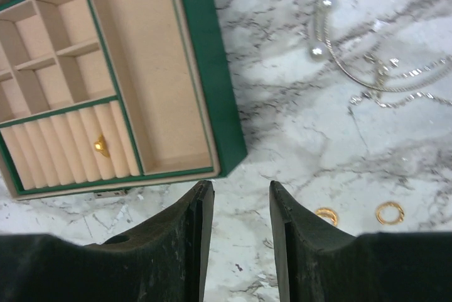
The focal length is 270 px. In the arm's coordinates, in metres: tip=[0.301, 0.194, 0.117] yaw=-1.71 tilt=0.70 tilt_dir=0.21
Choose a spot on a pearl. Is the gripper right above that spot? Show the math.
Pearl: at (317, 50)
Spot straight below the gripper: (276, 148)
Offset right in the image ≈ 0.033 m
Offset up in the image ≈ 0.081 m
Image right, in the arm's axes = (cos(yaw), sin(yaw)) = (cos(-1.71), sin(-1.71)) = (-0.139, -0.990)
Image up, in the arm's axes = (-sin(yaw), cos(yaw)) = (0.990, -0.139)
Move = offset right × image right + offset up × image up = 0.033 × (-0.139, -0.990) + 0.081 × (0.990, -0.139) = (0.076, -0.044) m
Goal = tip + move = (0.301, 0.194) + (0.076, -0.044) = (0.377, 0.150) m
Distance to move = √(0.076² + (-0.044)²) = 0.088 m
Lined up (within 0.02 m)? 0.088 ≥ 0.02, so no
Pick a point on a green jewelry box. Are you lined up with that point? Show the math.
Green jewelry box: at (110, 117)
Spot straight below the gripper: (276, 148)
Offset right in the image ≈ -0.124 m
Offset up in the image ≈ 0.031 m
Image right, in the arm's axes = (cos(yaw), sin(yaw)) = (cos(-1.71), sin(-1.71)) = (-0.139, -0.990)
Image up, in the arm's axes = (-sin(yaw), cos(yaw)) = (0.990, -0.139)
Move = offset right × image right + offset up × image up = -0.124 × (-0.139, -0.990) + 0.031 × (0.990, -0.139) = (0.048, 0.118) m
Goal = tip + move = (0.301, 0.194) + (0.048, 0.118) = (0.349, 0.312) m
Distance to move = √(0.048² + 0.118²) = 0.127 m
Lined up (within 0.02 m)? 0.127 ≥ 0.02, so no
